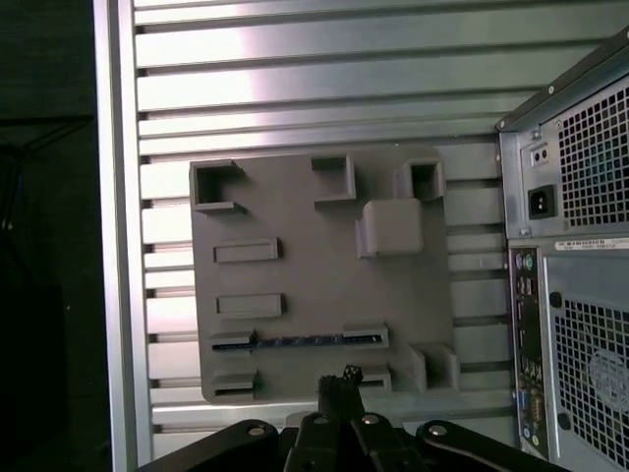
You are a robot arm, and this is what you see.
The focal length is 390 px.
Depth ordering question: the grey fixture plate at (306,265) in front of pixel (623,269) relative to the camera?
no
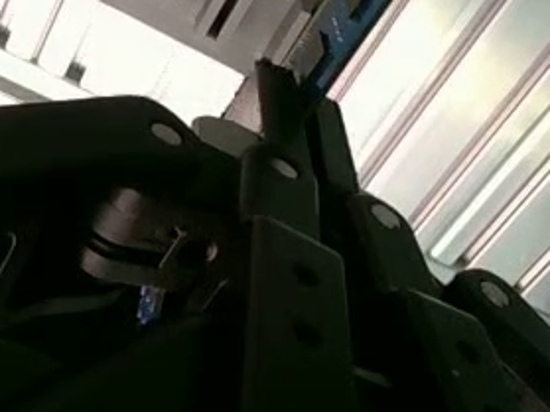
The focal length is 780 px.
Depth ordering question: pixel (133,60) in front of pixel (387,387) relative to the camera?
no
